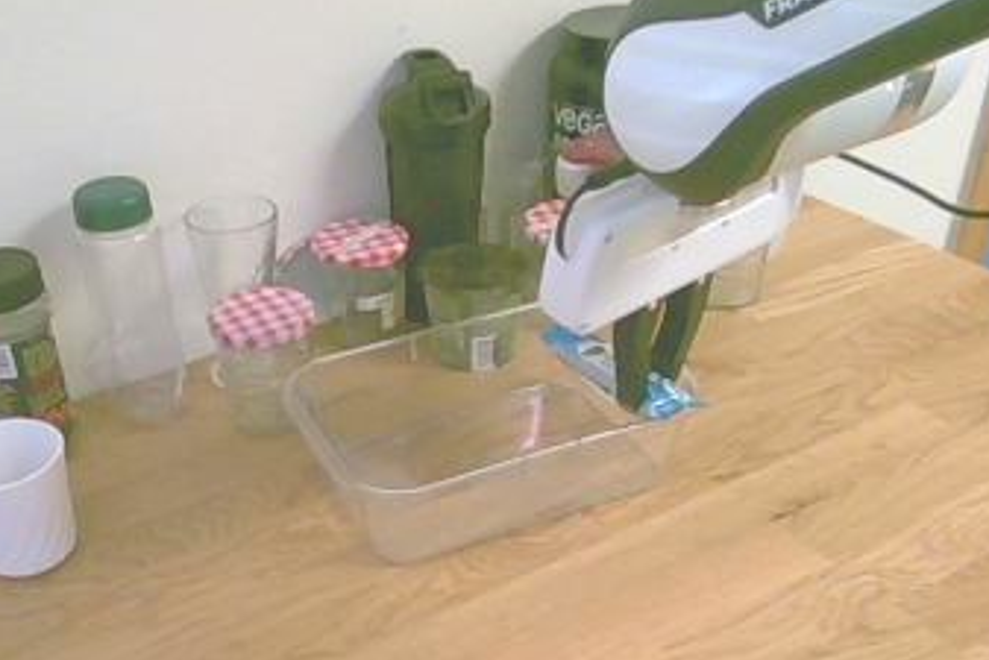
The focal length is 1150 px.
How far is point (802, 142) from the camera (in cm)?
50.2
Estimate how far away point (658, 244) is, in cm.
67.4
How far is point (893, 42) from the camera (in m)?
0.41
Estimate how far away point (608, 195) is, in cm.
64.1
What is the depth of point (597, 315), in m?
0.67
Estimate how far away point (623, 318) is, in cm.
73.6
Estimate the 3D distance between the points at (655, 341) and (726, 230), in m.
0.08
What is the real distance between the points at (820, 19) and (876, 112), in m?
0.10
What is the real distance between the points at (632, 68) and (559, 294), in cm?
17.8
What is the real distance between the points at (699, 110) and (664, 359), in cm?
30.8
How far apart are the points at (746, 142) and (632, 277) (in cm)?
19.3
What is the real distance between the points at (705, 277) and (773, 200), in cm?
6.1
